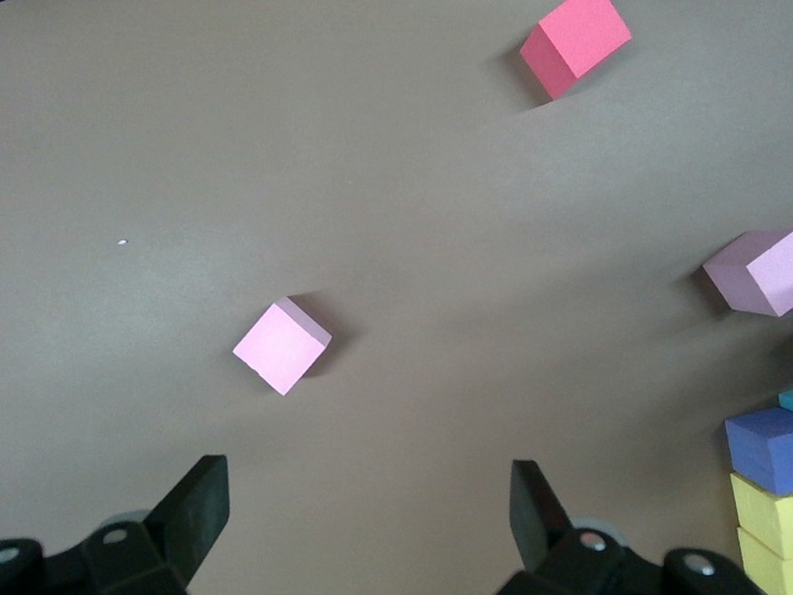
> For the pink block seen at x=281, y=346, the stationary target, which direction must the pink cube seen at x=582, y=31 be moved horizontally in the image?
left
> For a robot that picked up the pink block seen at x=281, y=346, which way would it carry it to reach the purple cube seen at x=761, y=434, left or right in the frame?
right
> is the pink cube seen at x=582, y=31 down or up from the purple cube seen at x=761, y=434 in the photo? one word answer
up
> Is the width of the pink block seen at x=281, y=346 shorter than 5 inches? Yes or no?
Yes.
